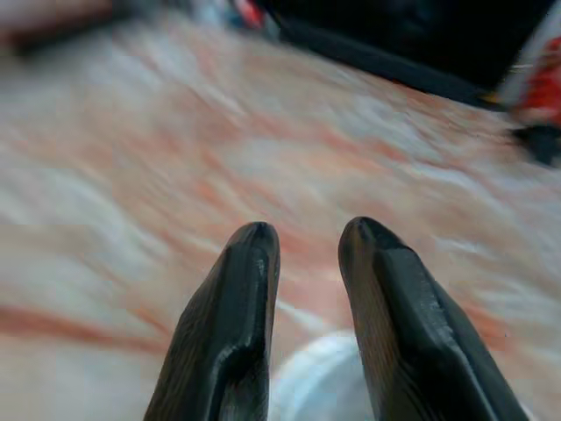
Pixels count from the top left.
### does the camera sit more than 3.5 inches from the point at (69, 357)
yes

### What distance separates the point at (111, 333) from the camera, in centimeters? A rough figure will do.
approximately 21 centimeters

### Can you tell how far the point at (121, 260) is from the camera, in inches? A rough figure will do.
approximately 10 inches

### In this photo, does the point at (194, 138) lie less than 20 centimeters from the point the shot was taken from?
no

